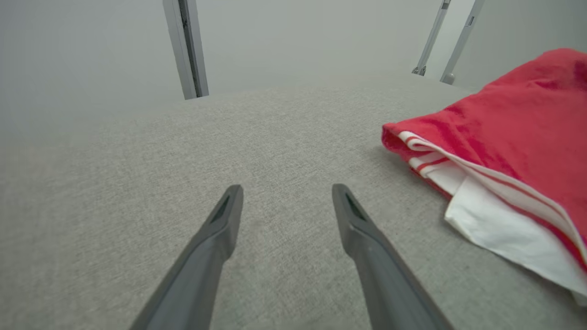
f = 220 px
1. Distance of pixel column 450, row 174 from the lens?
16.6 centimeters
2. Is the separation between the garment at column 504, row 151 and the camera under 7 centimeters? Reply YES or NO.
NO
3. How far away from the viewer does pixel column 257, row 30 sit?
55.2 centimeters
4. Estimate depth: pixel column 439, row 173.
16.8 centimeters
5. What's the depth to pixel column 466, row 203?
15.1 centimeters
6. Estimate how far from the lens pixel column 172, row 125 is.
22.0 centimeters
